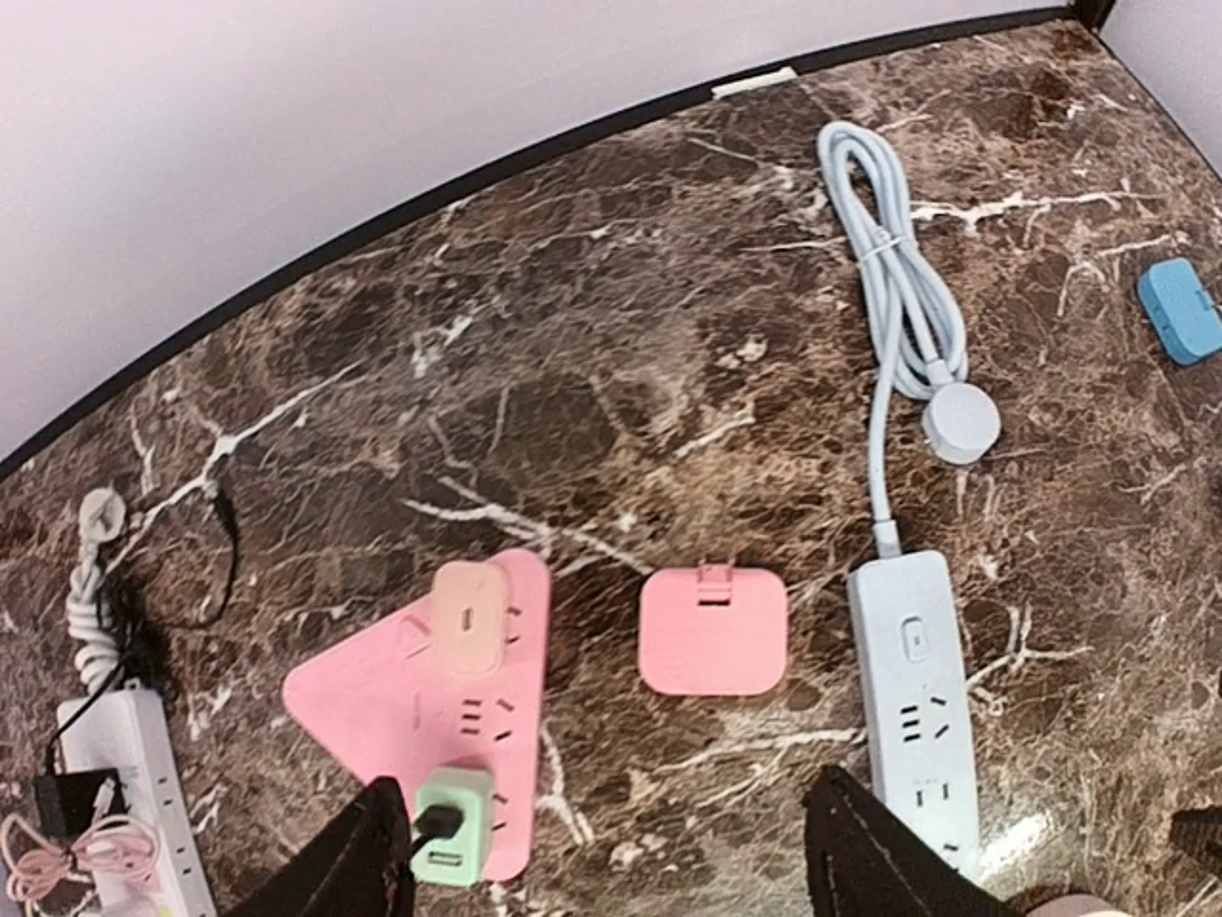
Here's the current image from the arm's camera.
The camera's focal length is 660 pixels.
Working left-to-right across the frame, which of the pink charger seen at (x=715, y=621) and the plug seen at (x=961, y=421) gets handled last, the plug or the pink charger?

the plug

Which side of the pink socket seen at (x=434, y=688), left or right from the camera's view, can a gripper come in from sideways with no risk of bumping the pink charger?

left

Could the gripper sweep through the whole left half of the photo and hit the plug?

no

